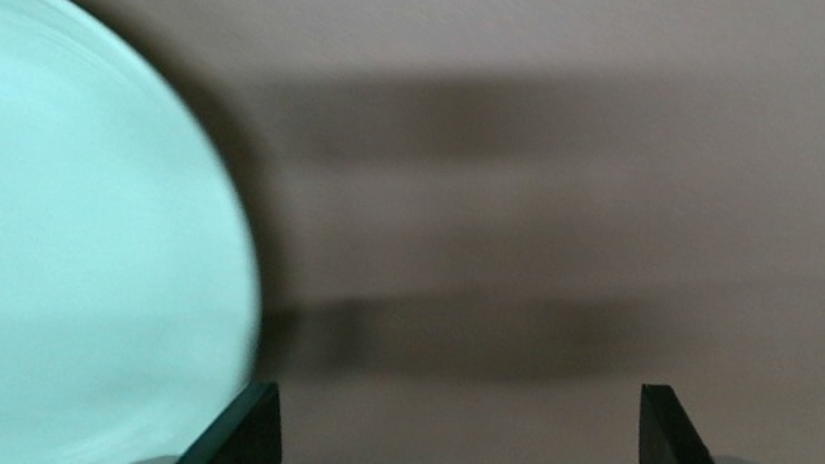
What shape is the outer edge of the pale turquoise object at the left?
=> Its visible outer edge is curved, like part of a circle.
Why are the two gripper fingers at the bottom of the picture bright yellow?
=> The gripper fingers are not bright yellow; they are dark, nearly black.
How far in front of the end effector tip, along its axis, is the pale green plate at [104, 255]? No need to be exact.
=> 4 cm.
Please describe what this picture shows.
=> The picture shows part of a pale turquoise, plate-like object at the left on a plain greyish-brown surface, with blurred shadows across the surface and two dark gripper fingers at the bottom edge.
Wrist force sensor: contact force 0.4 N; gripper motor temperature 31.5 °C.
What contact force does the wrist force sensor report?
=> The reported contact force is 0.4 N.
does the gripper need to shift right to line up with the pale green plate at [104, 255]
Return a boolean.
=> False
